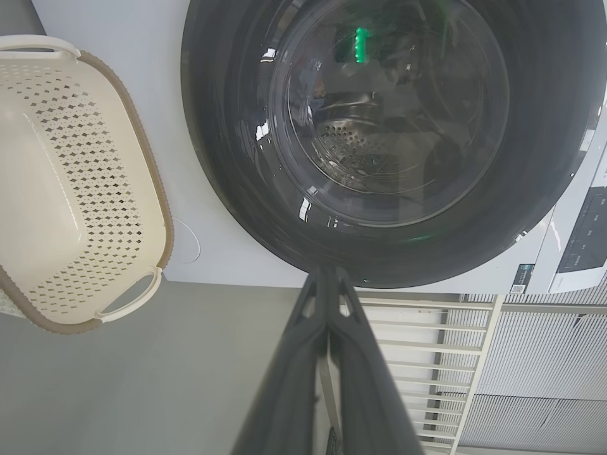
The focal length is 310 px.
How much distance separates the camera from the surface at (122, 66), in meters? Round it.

0.41

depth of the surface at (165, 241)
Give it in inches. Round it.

19

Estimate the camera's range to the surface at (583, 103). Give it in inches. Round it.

11

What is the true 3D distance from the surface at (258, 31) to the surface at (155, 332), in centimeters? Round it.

57

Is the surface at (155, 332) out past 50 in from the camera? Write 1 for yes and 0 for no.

0

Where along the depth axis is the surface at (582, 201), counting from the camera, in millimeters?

365

